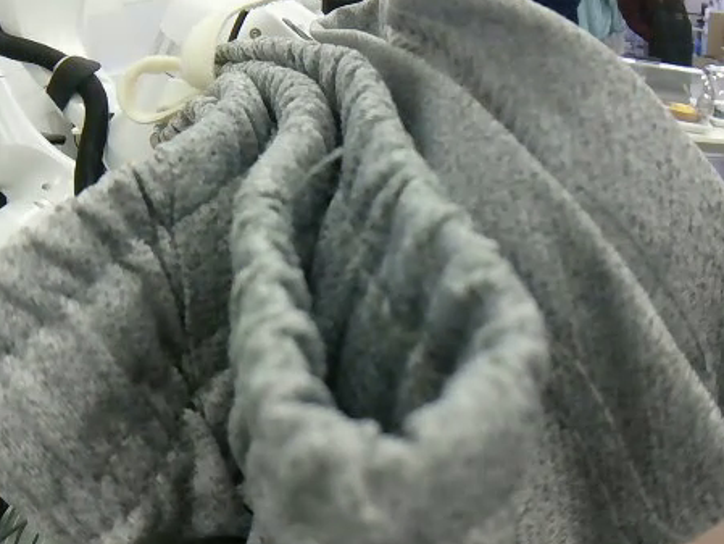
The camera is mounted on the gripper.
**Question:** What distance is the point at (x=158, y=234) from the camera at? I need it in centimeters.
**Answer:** 7.5 centimeters.

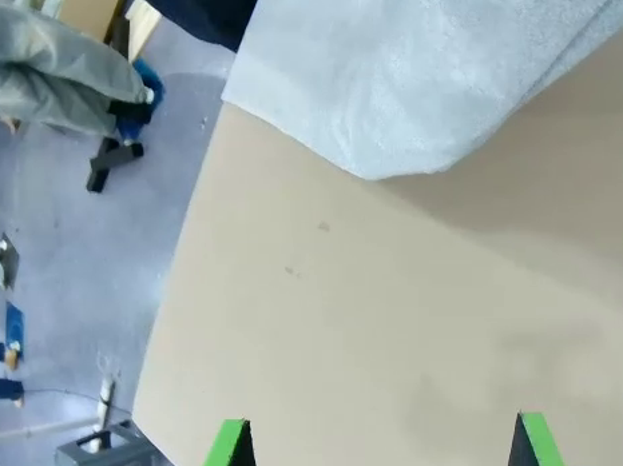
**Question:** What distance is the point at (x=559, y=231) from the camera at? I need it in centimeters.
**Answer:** 33.8 centimeters.

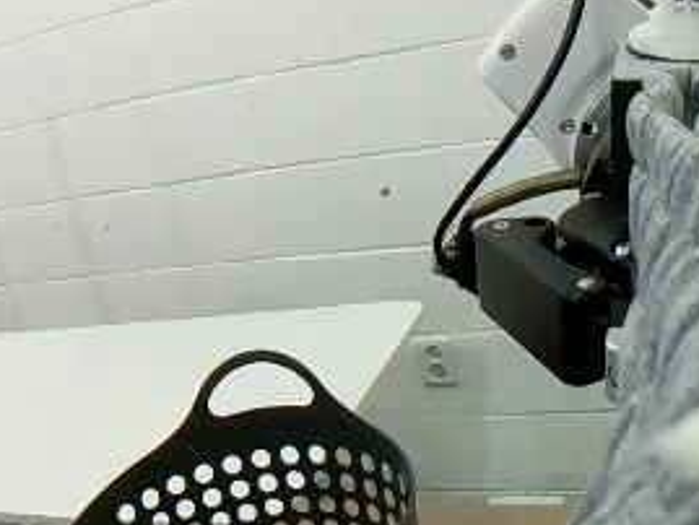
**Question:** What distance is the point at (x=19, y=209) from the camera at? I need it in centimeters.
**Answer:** 219.3 centimeters.

